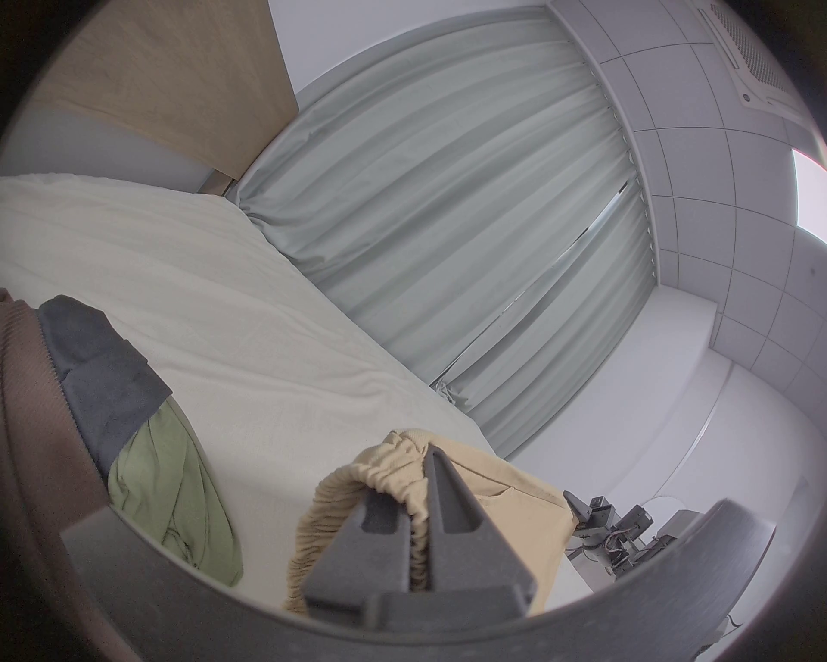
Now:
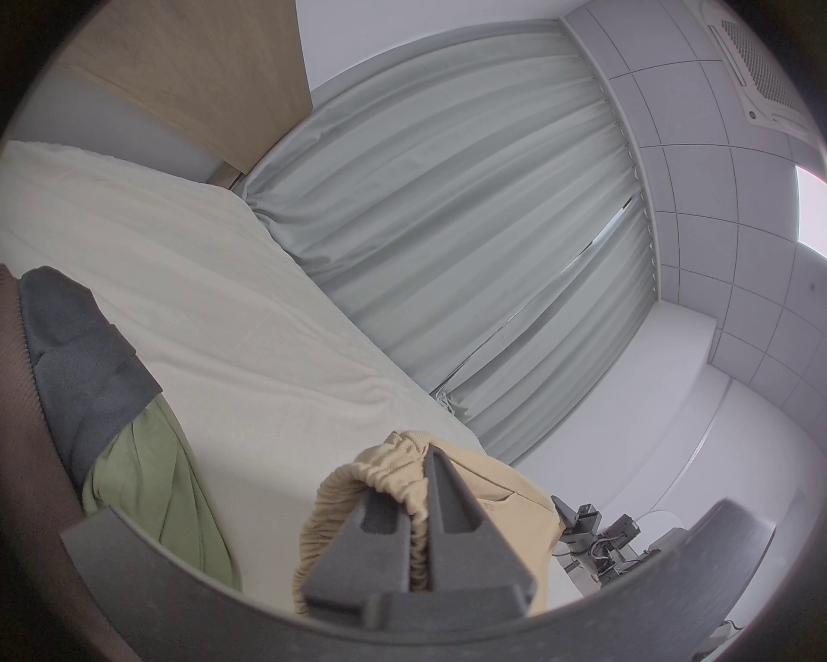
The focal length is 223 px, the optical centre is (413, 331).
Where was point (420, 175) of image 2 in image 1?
[409, 170]
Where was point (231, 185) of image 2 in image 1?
[224, 192]
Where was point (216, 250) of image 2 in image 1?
[213, 259]
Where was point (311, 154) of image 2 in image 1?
[300, 156]
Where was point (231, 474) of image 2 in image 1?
[234, 463]
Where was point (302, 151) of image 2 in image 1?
[291, 154]
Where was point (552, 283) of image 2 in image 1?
[548, 271]
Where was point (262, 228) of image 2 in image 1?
[257, 232]
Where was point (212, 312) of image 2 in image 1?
[212, 320]
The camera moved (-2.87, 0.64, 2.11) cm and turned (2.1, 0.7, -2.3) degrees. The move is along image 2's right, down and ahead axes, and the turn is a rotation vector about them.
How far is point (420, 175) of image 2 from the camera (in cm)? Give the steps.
In image 1: (409, 170)
Lens distortion: too large to triangulate
Depth by eye ≈ 87.2 cm
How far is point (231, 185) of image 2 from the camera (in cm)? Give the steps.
In image 1: (224, 192)
Lens distortion: too large to triangulate
Depth by eye ≈ 63.5 cm
